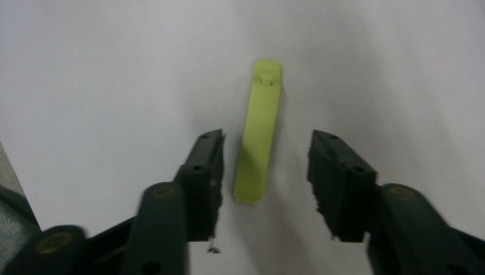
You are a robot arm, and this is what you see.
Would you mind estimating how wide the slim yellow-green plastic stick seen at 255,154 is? It's about 0.5 inches across.
